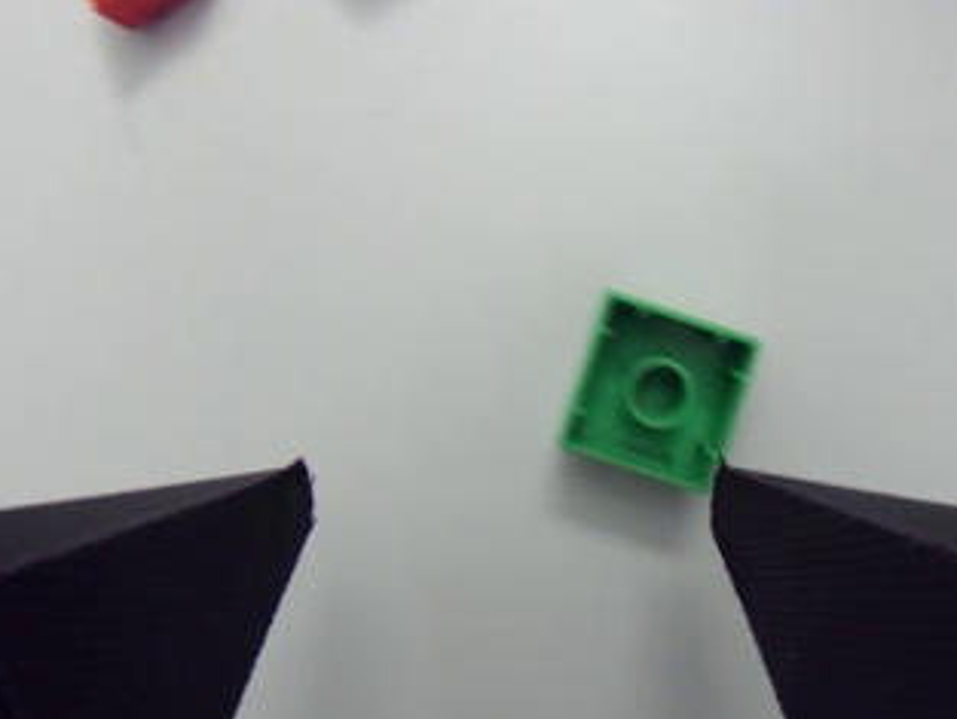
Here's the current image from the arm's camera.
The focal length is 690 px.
I'm curious how wide the green brick at pixel 665,380 is. -> 0.034 m.
